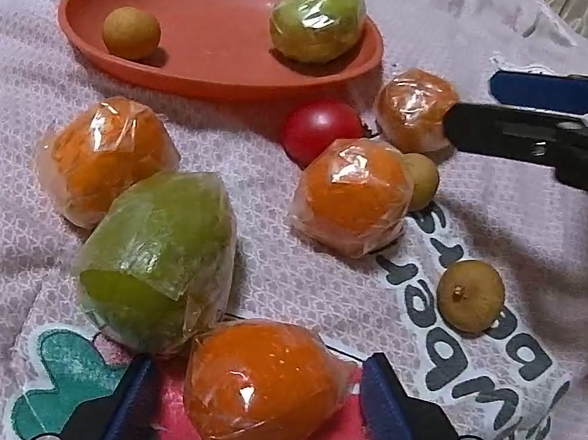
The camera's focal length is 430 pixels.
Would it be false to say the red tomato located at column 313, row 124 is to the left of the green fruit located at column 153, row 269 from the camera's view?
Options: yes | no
yes
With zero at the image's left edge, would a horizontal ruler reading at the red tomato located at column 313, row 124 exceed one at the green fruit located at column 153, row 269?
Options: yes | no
yes
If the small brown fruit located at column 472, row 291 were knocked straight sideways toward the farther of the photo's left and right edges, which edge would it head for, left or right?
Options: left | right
left
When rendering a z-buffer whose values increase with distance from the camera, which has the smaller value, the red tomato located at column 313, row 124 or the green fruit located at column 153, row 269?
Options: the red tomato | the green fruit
the green fruit
